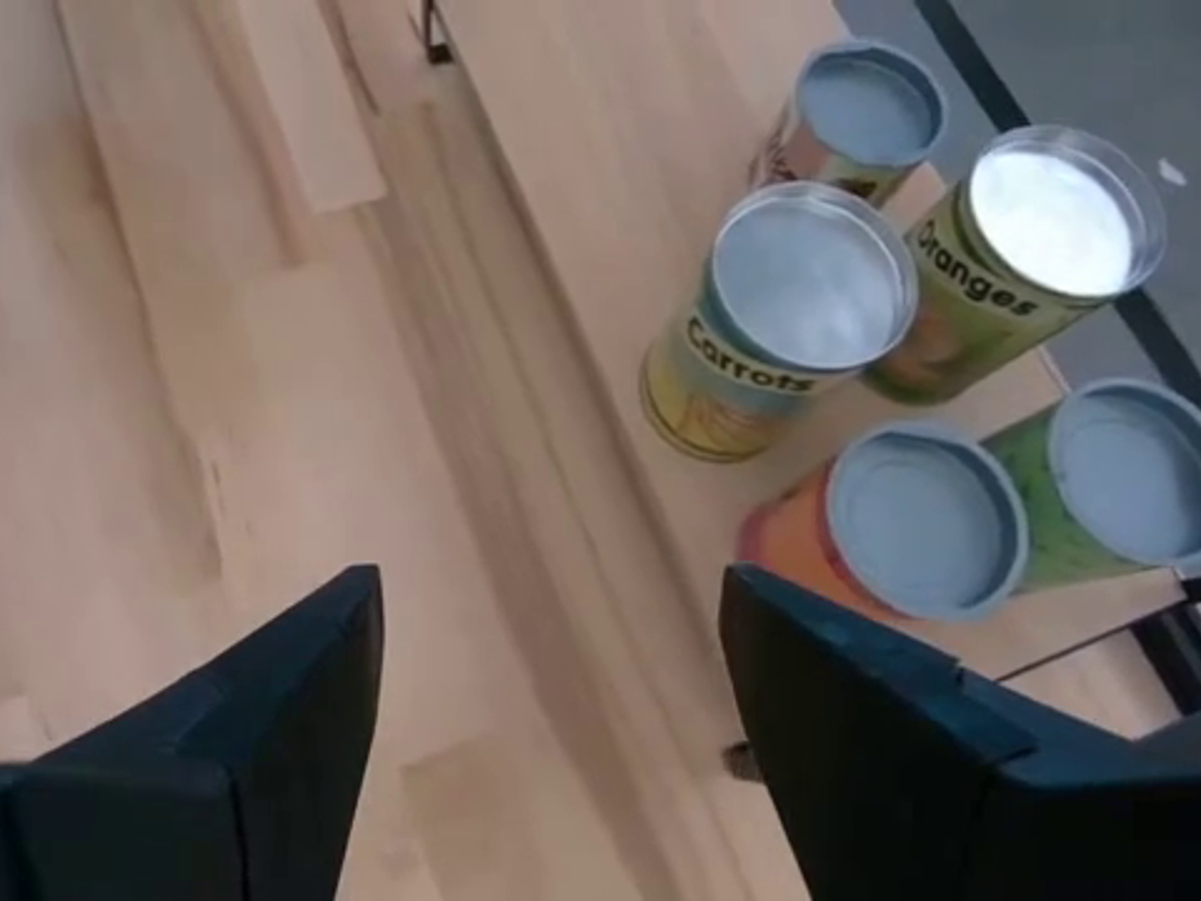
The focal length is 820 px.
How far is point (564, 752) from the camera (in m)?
0.356
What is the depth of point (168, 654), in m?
0.357
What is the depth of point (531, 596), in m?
0.374
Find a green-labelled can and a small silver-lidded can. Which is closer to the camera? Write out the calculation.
Green-labelled can: at (1119, 461), depth ≈ 27.5 cm
Small silver-lidded can: at (856, 133), depth ≈ 33.4 cm
Depths: 27.5 < 33.4
Closer to the camera: green-labelled can
